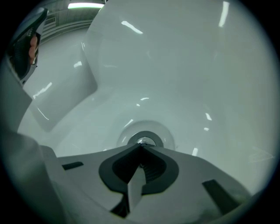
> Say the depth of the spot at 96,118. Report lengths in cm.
38.1 cm from the camera.
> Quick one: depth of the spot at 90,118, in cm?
The camera is 37.1 cm from the spot at 90,118.
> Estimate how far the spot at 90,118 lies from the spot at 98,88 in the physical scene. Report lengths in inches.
Around 9.1 in.
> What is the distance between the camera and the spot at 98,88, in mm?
About 444 mm from the camera.
